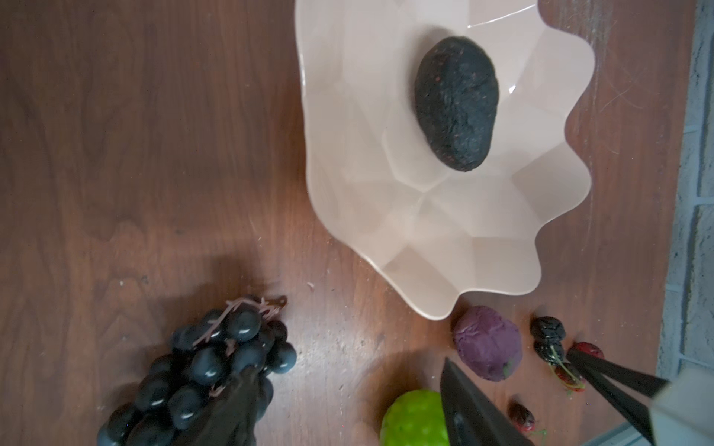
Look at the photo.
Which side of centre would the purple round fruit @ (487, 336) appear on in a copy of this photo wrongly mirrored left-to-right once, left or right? left
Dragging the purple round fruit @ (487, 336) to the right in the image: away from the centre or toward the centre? away from the centre
